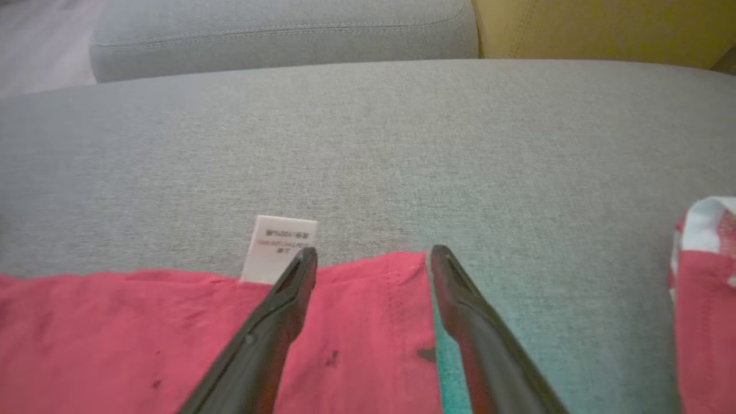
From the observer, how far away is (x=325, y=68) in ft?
0.802

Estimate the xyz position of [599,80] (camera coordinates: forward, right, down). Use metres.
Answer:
(0.226, 0.188, -0.102)

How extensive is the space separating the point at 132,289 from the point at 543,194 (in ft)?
0.712

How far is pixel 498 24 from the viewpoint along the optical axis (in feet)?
1.187

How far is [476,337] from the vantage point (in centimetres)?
7.0

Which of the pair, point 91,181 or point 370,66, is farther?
point 370,66

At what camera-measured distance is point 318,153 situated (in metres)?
0.185

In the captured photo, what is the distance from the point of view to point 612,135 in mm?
187

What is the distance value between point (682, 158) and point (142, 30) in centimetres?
57.7

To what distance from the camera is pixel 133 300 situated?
127 mm

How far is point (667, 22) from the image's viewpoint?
29.5cm

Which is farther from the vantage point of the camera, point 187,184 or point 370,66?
point 370,66

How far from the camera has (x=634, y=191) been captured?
0.532 ft

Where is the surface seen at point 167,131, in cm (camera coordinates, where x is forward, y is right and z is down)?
(20.5, -14.6, -5.5)

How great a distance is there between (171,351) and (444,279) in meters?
0.117

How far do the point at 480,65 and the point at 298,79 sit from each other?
6.04 inches

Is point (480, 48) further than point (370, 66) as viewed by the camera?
Yes
